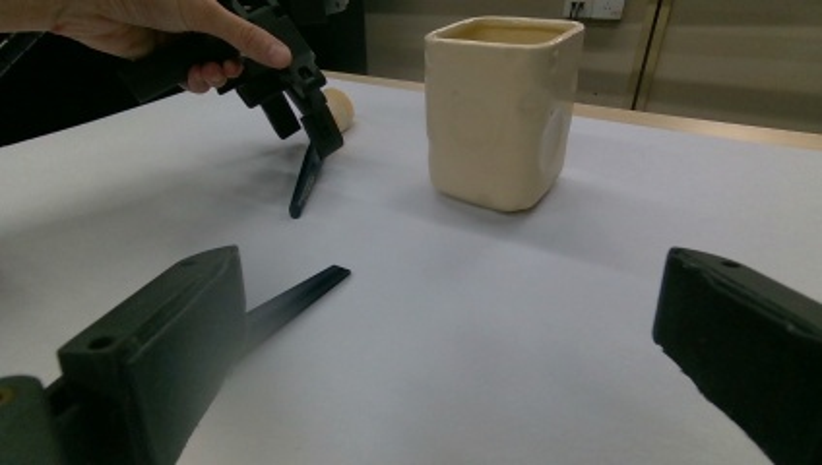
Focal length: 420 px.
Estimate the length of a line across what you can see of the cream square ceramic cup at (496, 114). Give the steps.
Actual size ≈ 9.3 cm
Opposite edges: (427, 114), (570, 114)
Size in pixels = 570 − 427 = 143 px
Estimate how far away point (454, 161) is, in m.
0.280
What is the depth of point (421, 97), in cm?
50.0
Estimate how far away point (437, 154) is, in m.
0.287
